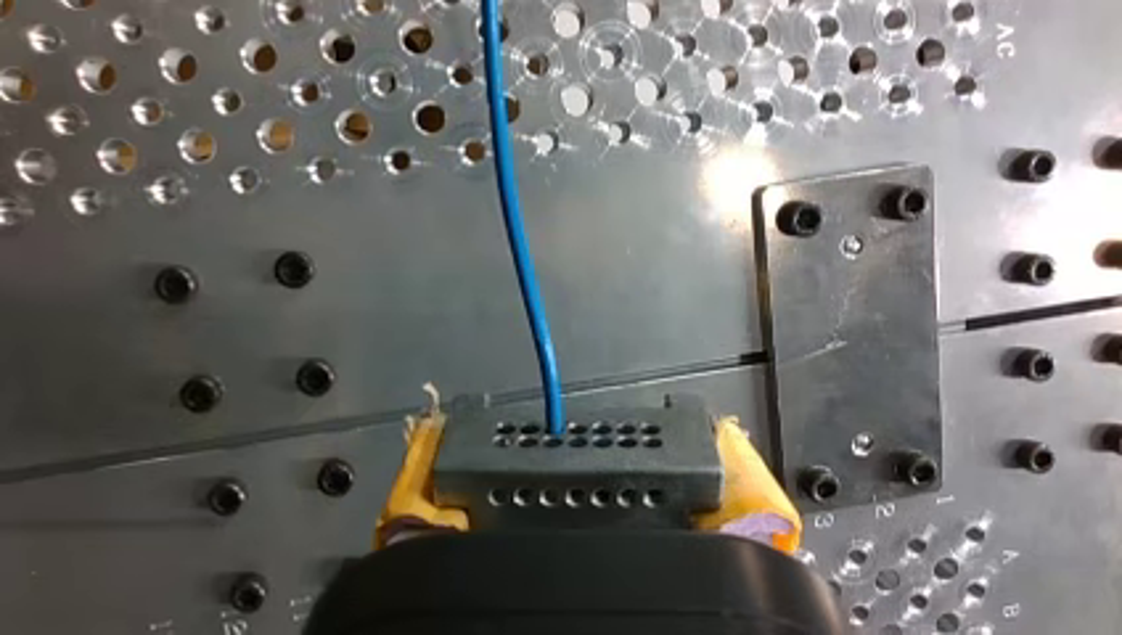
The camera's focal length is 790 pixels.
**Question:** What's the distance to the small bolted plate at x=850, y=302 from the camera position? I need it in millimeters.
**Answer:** 232mm.

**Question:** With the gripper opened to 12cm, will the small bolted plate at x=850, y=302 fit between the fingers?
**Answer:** Yep.

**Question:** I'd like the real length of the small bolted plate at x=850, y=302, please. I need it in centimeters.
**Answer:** 10.0cm.

